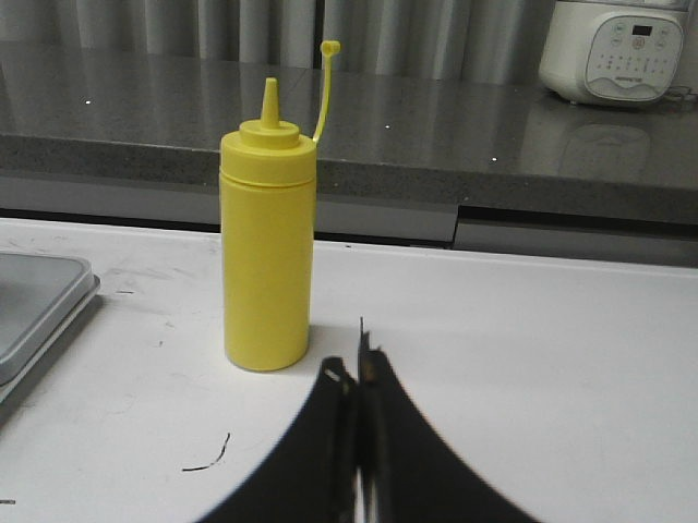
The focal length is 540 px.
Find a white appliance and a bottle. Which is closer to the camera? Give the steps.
White appliance: pixel (616, 49), depth ≈ 87.9 cm
Bottle: pixel (267, 263), depth ≈ 35.0 cm
Comparison: 35.0 < 87.9
Answer: bottle
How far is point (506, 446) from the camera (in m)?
0.35
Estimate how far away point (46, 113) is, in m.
0.62
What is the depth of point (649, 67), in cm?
88.9
